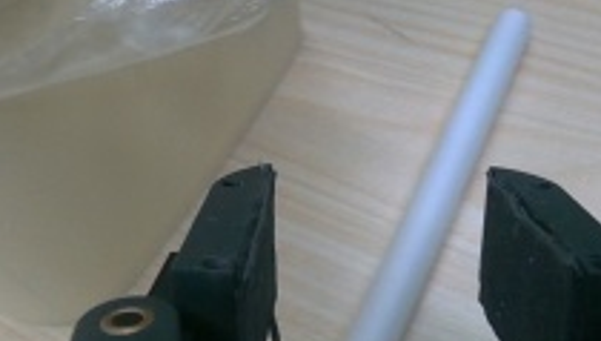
**depth check: the surface at <364, 287> vs the surface at <35, 7>, which is farther**
Of the surface at <364, 287> and the surface at <35, 7>, the more distant from the viewpoint is the surface at <364, 287>.

**What's the depth of the tub wall seen at <50, 190> in this frame?**
From the look of it, the tub wall seen at <50, 190> is 13.4 centimetres from the camera.

**Depth check: which is nearer the camera, the surface at <276, 35> or the surface at <533, 202>?**
Of the surface at <276, 35> and the surface at <533, 202>, the lower depth value goes to the surface at <533, 202>.

**Work out how far the straw seen at <436, 190> is from the surface at <364, 287>.**
Between the straw seen at <436, 190> and the surface at <364, 287>, the distance is 3.4 centimetres.

**Out of the straw seen at <436, 190> and the surface at <44, 253>, which one is the farther away?**
Of the straw seen at <436, 190> and the surface at <44, 253>, the one farther from the camera is the straw seen at <436, 190>.

**How far off is the surface at <284, 250> from whoever took this picture?**
Along the camera's viewing axis, the surface at <284, 250> is 17.3 centimetres out.

